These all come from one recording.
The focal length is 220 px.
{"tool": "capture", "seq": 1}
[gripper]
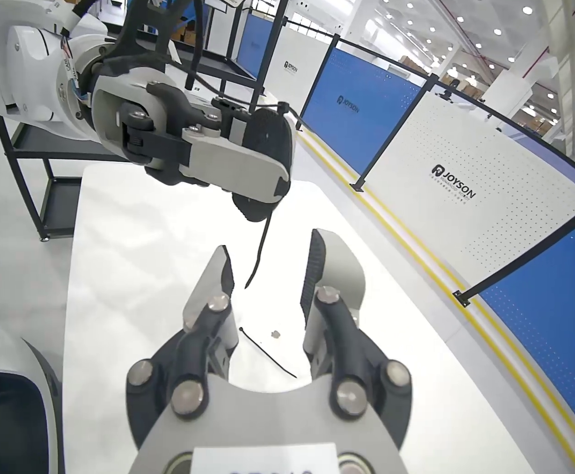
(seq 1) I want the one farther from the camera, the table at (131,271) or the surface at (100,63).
table at (131,271)
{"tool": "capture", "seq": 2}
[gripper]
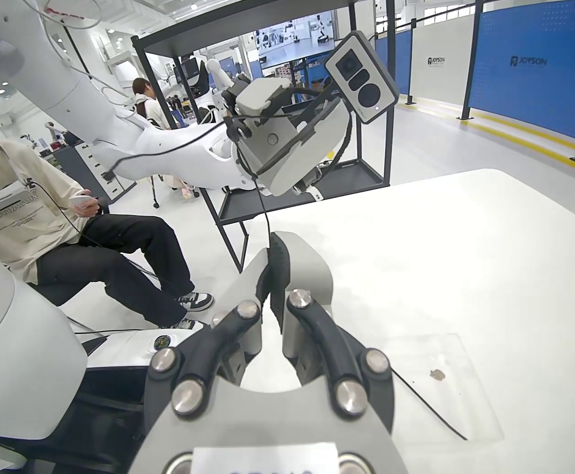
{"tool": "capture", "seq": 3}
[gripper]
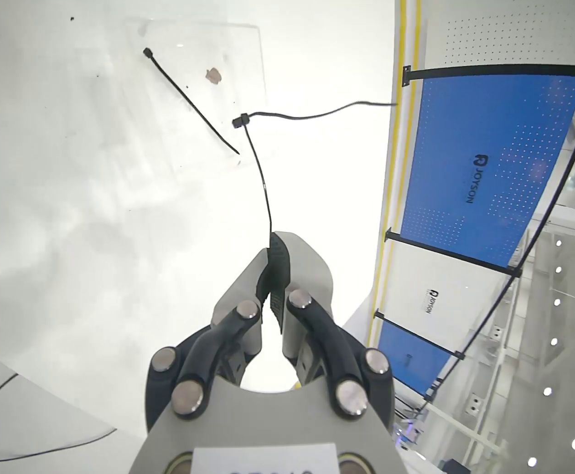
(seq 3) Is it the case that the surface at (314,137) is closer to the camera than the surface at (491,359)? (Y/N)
Y.
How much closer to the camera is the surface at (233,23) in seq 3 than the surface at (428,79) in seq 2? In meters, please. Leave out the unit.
1.342
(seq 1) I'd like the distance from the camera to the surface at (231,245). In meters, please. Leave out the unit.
0.385
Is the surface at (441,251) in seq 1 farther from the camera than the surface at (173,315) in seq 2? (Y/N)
Y.
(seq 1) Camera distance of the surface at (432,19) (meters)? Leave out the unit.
2.677
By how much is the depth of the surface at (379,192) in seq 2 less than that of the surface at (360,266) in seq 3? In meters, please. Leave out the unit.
0.097
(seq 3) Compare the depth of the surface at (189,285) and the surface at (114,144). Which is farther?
surface at (189,285)
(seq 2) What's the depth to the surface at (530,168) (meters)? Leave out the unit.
1.058
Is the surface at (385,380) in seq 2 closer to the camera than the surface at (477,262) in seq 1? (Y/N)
Y.
